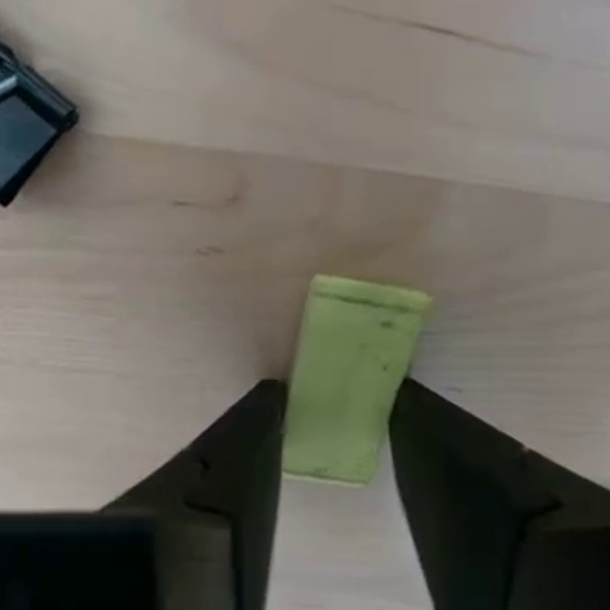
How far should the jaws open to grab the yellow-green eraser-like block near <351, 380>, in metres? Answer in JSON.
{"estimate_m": 0.018}
